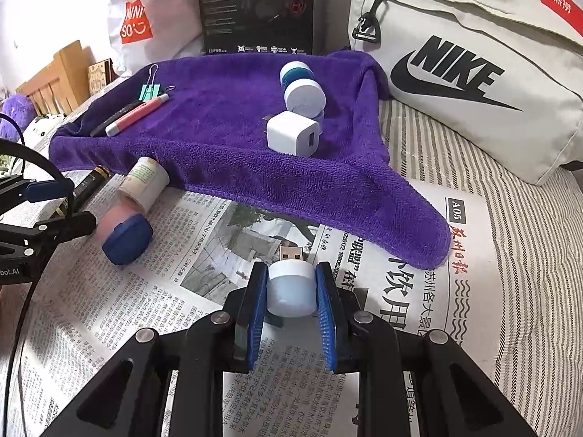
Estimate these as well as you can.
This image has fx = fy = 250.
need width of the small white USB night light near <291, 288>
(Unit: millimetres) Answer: 21 mm
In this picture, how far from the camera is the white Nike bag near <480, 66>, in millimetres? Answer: 153 mm
